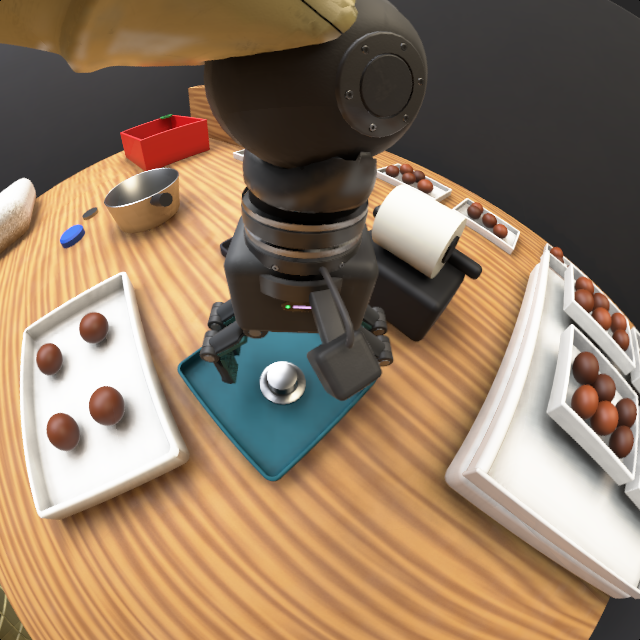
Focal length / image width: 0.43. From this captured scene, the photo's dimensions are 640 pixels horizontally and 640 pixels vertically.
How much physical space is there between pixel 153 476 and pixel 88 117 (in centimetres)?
185.4

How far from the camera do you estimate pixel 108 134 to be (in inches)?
39.48

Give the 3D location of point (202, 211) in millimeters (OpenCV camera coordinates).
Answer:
(-232, -215, 475)

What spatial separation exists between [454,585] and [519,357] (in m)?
0.262

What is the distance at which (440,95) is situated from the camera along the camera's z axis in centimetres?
62.3

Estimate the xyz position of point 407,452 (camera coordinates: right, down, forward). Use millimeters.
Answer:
(90, 136, 248)

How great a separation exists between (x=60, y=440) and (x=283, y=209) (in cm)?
31.2

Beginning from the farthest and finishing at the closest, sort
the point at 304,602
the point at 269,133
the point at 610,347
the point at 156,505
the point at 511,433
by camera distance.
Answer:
the point at 610,347 > the point at 511,433 > the point at 156,505 > the point at 304,602 > the point at 269,133

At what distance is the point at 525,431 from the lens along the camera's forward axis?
0.213m

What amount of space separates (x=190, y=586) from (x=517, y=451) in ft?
1.122

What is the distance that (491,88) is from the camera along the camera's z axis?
0.494 metres

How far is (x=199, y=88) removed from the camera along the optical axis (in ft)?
2.175

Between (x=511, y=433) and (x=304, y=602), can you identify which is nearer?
(x=304, y=602)

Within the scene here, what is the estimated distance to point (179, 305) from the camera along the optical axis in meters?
0.334

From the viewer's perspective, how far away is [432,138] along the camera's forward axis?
75.1cm

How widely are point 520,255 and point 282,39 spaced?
2.198 feet

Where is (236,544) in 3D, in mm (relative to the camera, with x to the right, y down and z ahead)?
(-76, 203, 179)

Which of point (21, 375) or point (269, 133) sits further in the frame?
point (21, 375)

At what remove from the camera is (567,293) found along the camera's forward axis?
30.5 cm

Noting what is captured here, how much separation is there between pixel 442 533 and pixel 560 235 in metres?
0.922

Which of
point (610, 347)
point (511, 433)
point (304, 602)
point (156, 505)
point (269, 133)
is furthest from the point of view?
point (610, 347)

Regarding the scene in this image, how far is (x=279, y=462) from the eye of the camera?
230 mm
